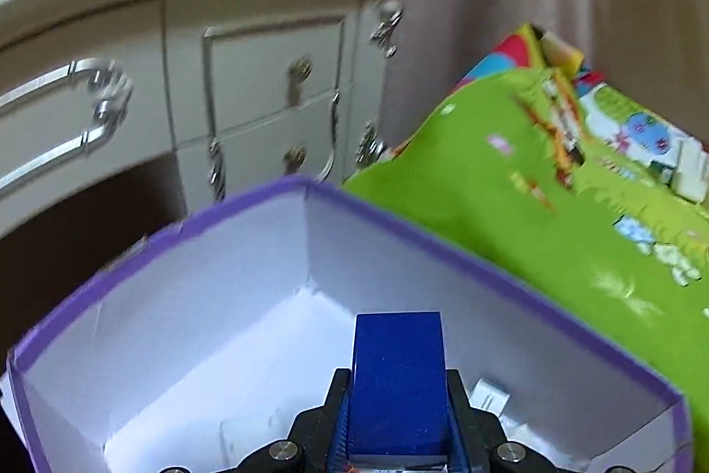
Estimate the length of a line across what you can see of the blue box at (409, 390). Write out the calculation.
True span ≈ 2.8 cm
Edge pixels: (350, 390), (446, 390)
Apparent span = 446 - 350 = 96 px
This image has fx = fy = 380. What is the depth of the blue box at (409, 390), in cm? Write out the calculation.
Depth = focal length · true span / apparent span = 380 · 2.8 / 96 = 11.1 cm
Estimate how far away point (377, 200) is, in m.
0.253
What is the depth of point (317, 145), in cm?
46.8
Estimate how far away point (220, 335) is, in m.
0.267
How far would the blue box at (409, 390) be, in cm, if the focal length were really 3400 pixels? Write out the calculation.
Depth = focal length · true span / apparent span = 3400 · 2.8 / 96 = 99.2 cm
